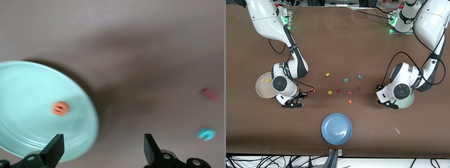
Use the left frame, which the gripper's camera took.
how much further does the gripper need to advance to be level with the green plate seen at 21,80 It's 2.0in.
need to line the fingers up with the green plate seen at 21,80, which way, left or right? Hmm, left.
